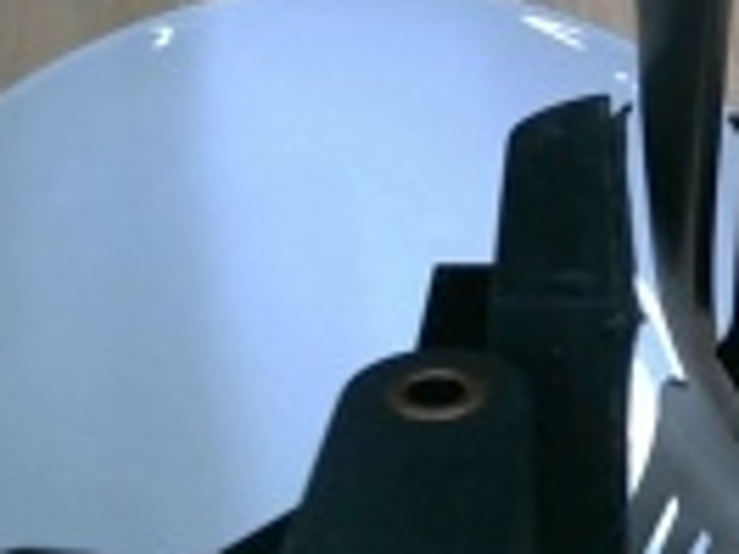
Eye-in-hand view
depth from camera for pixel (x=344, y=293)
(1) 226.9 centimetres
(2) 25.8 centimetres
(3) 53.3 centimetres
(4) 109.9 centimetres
(2) 25.8 centimetres
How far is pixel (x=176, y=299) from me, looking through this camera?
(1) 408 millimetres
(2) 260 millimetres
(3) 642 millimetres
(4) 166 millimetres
(2) 260 millimetres
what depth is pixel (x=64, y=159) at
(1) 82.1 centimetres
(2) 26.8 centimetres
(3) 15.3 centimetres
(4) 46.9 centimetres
(2) 26.8 centimetres
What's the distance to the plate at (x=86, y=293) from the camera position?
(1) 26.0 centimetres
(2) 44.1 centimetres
(1) 26.0 centimetres
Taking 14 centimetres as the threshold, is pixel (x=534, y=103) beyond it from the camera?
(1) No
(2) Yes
(2) Yes
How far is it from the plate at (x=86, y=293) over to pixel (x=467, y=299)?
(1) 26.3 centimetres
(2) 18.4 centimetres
(2) 18.4 centimetres
